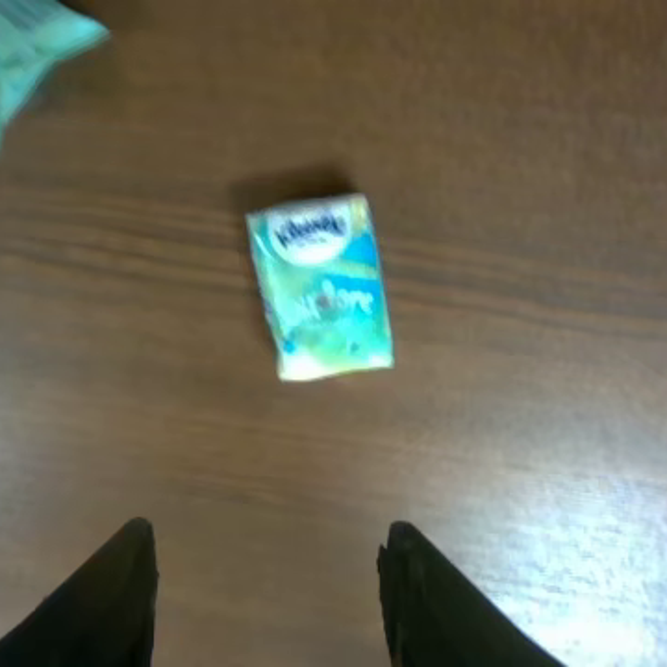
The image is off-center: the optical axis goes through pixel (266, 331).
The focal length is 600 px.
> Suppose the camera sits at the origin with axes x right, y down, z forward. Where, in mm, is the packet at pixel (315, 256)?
(21, -32, 256)
